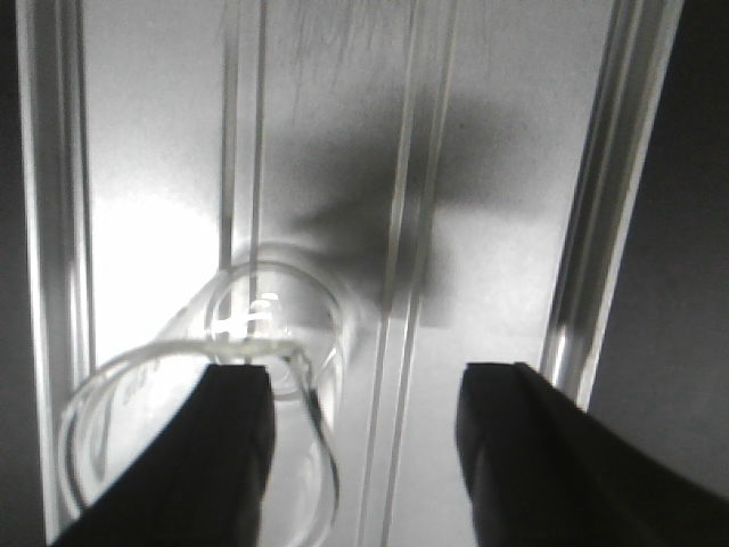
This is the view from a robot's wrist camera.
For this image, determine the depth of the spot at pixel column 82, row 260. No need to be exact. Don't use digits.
Sixteen centimetres

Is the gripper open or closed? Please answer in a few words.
The gripper is open.

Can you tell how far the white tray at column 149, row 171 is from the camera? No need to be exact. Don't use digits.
Fifteen centimetres

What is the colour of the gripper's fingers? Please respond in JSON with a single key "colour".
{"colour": "black"}

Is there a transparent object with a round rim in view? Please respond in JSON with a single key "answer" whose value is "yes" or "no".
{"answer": "yes"}

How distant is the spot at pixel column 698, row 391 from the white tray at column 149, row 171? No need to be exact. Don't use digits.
Sixteen centimetres

